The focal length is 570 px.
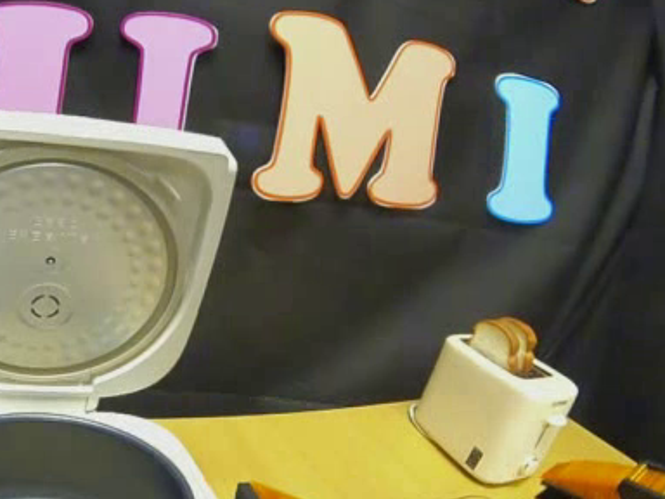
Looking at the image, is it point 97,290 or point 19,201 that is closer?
point 19,201

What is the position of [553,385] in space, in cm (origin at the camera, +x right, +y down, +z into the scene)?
(29.5, 18.1, 64.8)

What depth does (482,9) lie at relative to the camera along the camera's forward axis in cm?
83.9

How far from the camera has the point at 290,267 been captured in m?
0.799

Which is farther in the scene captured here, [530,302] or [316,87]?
[530,302]

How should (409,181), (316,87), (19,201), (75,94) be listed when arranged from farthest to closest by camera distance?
1. (409,181)
2. (316,87)
3. (75,94)
4. (19,201)

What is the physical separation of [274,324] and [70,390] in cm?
46.5

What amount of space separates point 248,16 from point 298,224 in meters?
0.328

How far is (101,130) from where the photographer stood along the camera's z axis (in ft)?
0.955

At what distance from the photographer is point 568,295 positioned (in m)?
0.991

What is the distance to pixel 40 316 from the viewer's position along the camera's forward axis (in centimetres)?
33.3

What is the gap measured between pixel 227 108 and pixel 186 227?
1.249 feet

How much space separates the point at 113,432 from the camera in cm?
36.8

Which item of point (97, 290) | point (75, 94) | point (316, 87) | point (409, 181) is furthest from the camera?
point (409, 181)

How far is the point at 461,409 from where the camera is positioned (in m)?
0.736

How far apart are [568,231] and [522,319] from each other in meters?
0.197

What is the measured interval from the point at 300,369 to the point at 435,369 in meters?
0.217

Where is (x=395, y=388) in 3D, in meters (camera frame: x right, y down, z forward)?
(0.125, 0.270, 0.959)

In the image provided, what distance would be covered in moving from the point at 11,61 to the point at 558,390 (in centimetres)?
80.4

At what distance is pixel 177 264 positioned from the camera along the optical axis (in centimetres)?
36.5

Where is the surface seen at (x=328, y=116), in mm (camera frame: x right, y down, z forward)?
(3, -203, 749)

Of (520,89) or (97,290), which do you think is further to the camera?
(520,89)

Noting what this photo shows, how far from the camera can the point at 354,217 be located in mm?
819
